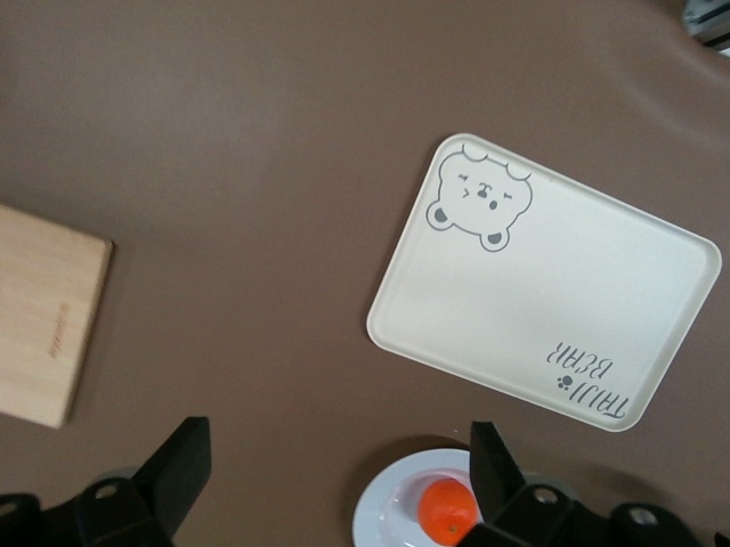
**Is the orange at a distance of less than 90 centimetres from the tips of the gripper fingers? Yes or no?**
yes

